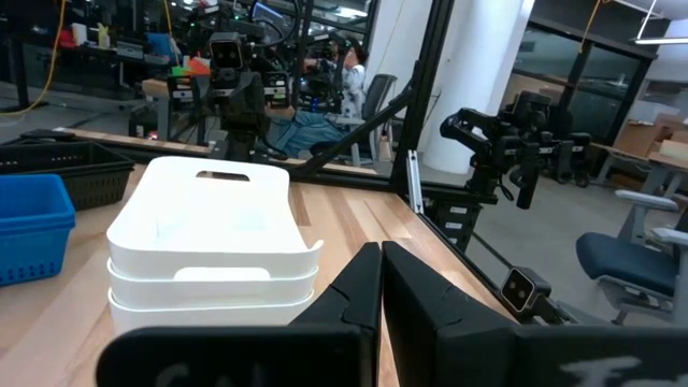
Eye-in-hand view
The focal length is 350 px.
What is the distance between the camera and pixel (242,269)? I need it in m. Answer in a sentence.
Measured from the camera, pixel (242,269) is 0.26 m away.
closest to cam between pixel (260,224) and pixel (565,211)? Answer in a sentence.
From the camera's viewpoint, the closer of pixel (260,224) and pixel (565,211) is pixel (260,224).
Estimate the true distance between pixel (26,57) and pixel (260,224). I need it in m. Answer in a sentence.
distance from pixel (26,57) to pixel (260,224) is roughly 4.40 m
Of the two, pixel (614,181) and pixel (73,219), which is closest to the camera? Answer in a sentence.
When pixel (614,181) and pixel (73,219) are compared by distance to the camera, the closer is pixel (73,219).
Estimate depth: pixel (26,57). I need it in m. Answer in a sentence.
Seen from the camera, pixel (26,57) lies at a depth of 3.32 m.
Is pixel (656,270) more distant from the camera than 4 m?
no
